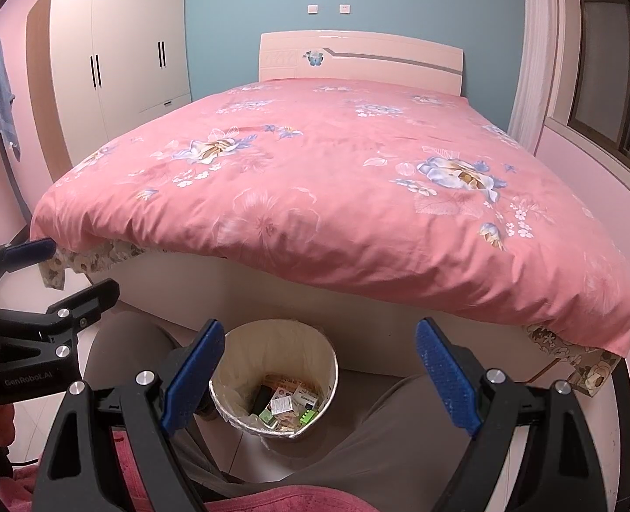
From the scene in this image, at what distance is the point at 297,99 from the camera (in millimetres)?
1156

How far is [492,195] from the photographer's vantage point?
0.432 meters

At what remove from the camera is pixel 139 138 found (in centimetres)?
79.1

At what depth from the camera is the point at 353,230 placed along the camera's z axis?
0.343m

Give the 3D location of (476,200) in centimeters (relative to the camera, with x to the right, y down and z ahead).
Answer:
(27.8, -9.5, 39.7)

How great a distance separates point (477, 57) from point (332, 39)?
122.7 centimetres

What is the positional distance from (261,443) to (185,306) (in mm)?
442

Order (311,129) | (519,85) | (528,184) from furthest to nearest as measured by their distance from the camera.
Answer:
(519,85) → (311,129) → (528,184)

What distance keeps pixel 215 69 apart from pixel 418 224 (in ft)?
9.026

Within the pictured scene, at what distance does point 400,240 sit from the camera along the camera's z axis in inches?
13.08

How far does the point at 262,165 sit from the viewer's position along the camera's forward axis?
50.7 centimetres

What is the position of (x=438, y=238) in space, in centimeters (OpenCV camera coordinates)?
(16.2, -2.2, 32.8)

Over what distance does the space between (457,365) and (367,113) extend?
102.1 cm

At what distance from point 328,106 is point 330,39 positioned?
4.441 feet

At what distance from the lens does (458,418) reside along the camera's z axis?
65 millimetres

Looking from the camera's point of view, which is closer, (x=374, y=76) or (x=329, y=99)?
(x=329, y=99)

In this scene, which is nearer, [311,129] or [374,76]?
[311,129]

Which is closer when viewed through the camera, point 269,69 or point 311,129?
point 311,129

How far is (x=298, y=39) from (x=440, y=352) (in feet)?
8.210

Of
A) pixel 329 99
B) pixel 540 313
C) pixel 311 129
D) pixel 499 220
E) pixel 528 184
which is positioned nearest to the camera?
pixel 540 313

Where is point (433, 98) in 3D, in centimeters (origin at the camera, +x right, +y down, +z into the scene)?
(81.3, -107.9, 148.4)

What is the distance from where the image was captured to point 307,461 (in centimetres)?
53.3

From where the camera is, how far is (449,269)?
12.58 inches
